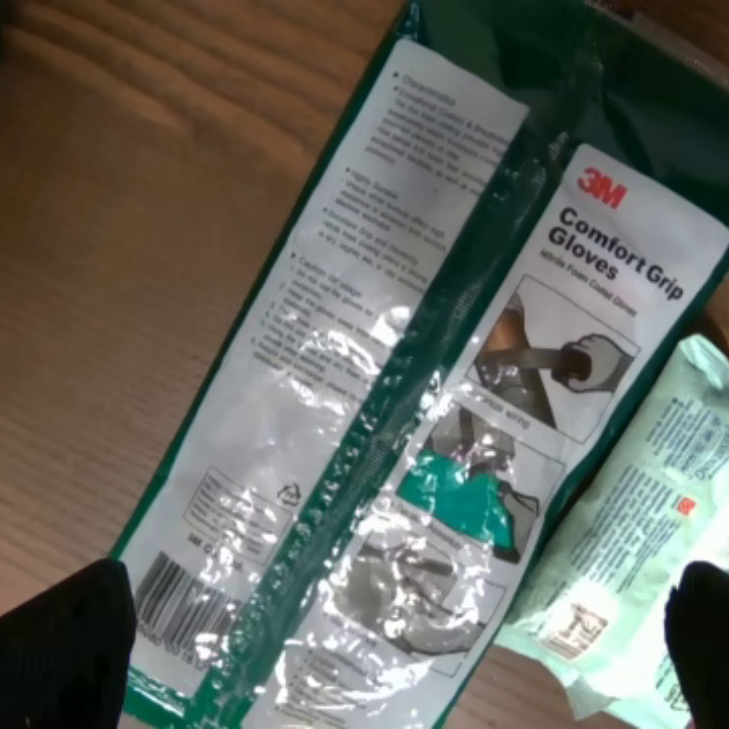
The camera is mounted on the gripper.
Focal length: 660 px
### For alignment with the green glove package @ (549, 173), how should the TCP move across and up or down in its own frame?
5.0 cm right; 3.5 cm up

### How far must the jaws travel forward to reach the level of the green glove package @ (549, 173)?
14.6 cm

